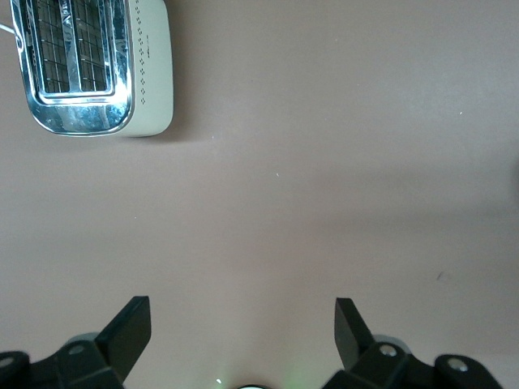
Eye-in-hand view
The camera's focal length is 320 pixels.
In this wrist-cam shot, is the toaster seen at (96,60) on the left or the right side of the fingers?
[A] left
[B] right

[A]

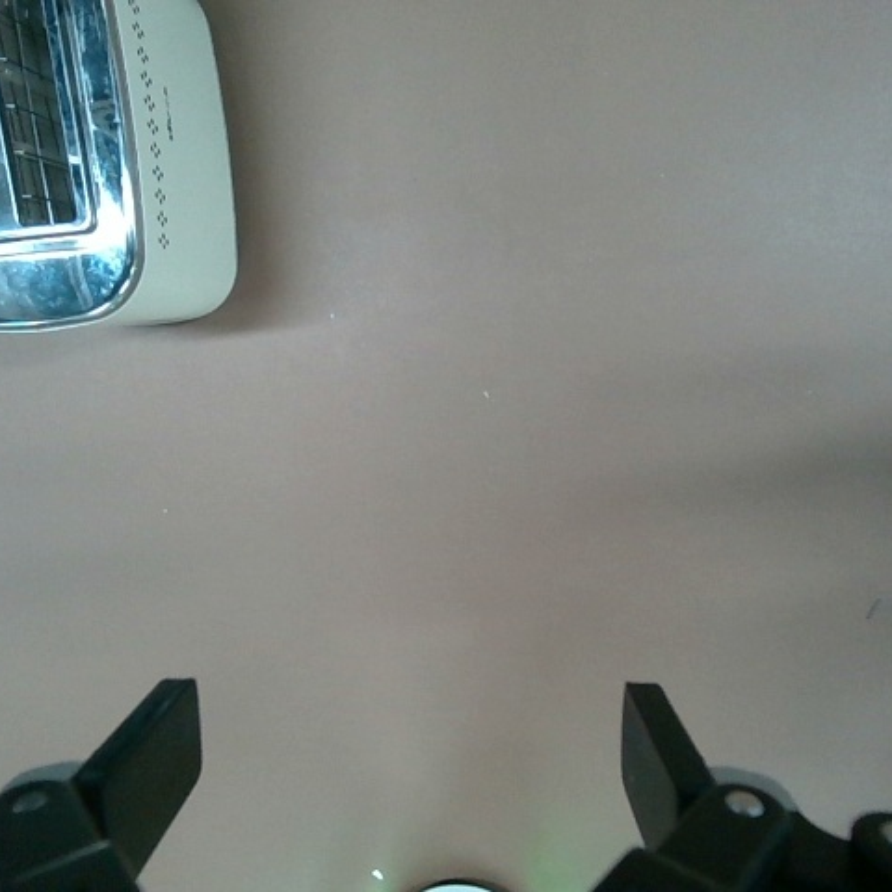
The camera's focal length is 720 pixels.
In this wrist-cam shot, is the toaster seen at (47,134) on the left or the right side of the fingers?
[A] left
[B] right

[A]

